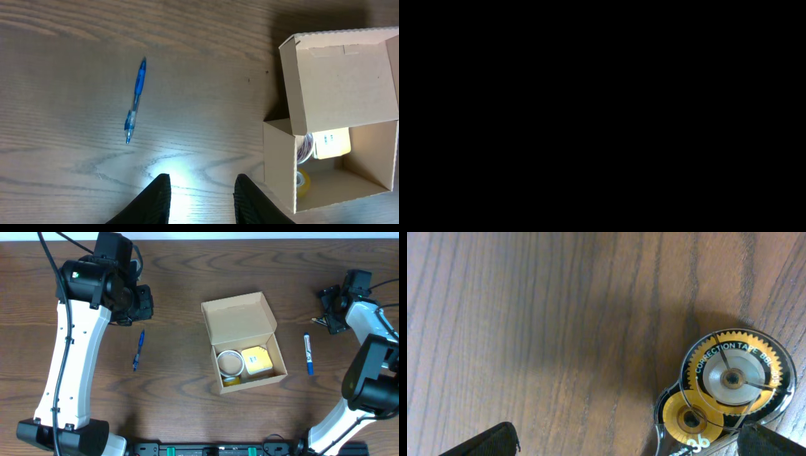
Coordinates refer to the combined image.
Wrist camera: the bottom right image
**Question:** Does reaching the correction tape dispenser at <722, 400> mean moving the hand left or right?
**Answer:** right

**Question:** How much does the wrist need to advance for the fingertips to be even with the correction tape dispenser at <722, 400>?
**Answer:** 0.014 m

